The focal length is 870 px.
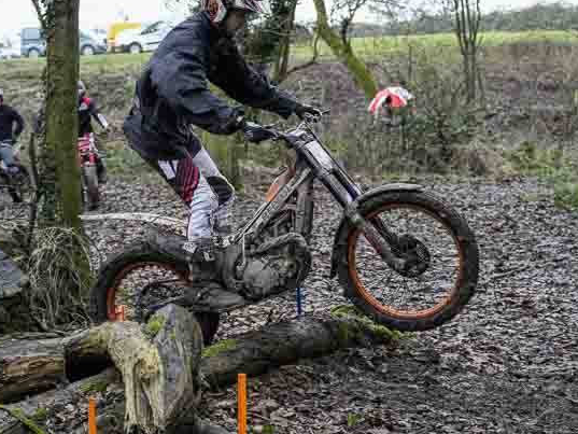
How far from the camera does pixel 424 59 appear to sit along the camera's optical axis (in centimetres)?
2045

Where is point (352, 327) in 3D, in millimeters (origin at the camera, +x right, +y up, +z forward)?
(408, -714, 5642)

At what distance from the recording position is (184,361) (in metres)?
4.09

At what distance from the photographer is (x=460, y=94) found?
1980 cm

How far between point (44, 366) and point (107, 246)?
5037 millimetres

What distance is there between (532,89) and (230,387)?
87.7ft

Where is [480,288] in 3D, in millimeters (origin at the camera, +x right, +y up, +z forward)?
(1676, -621, 7720)

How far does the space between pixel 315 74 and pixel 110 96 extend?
7.44 metres

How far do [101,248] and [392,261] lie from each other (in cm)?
461

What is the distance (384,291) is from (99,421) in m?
2.17

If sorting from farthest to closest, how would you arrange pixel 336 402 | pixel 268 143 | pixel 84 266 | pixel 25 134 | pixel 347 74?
pixel 347 74, pixel 25 134, pixel 268 143, pixel 84 266, pixel 336 402

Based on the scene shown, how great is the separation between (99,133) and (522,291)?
55.5 ft

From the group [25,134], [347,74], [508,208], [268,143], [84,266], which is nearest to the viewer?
[84,266]

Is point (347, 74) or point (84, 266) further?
point (347, 74)

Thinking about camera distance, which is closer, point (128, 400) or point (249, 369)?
point (128, 400)

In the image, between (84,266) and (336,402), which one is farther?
(84,266)

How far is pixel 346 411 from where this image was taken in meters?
4.69

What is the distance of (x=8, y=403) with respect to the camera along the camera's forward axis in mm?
4352

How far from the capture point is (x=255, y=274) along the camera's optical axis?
503cm

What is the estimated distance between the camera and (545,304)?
23.4 feet

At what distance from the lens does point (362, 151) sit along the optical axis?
17713mm

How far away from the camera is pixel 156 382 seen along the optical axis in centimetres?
392

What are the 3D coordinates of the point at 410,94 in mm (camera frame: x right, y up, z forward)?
(2659, 2690, 19102)
